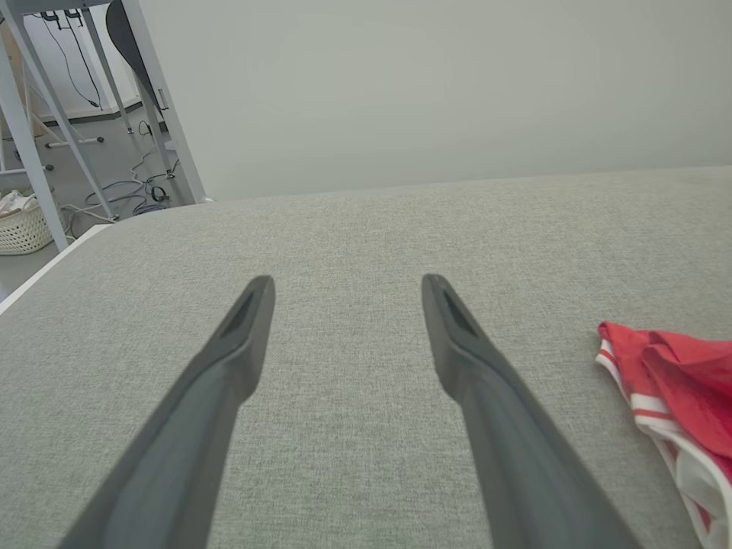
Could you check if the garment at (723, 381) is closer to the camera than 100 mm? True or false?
False.
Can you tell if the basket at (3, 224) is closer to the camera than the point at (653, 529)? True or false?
False.
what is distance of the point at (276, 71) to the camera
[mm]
586 mm.
